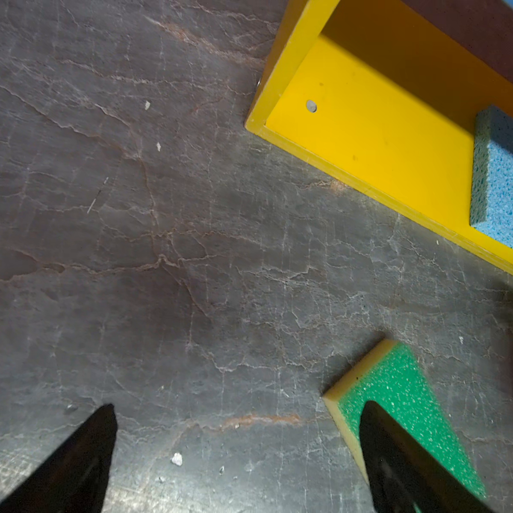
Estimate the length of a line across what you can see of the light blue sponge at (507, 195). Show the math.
Physical span: about 12.2 cm
Opposite edges: (507, 114), (508, 246)
Span in the image = sqrt((508 - 507)^2 + (246 - 114)^2) = 132 px
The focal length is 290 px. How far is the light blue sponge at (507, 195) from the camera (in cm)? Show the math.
Depth = focal length * physical span / span in the image = 290 * 12.2 / 132 = 26.8 cm
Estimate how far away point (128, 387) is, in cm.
16.5
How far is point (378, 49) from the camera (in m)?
0.261
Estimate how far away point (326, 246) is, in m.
0.222
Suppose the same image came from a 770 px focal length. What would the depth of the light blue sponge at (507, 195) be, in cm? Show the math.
Depth = focal length * physical span / span in the image = 770 * 12.2 / 132 = 71.2 cm
